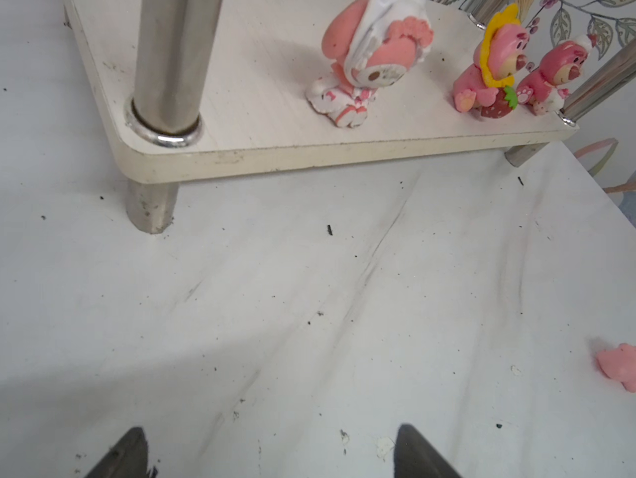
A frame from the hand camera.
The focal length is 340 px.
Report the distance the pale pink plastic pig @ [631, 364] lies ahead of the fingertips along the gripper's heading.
Still 14.1 cm.
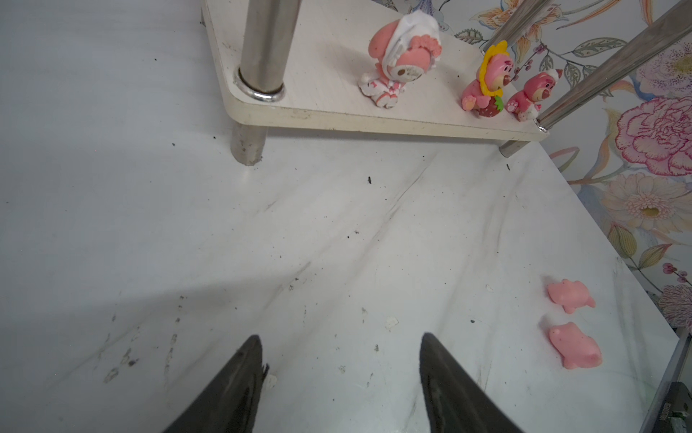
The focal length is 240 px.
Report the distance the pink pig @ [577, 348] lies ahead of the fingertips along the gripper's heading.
Still 9.8 cm.
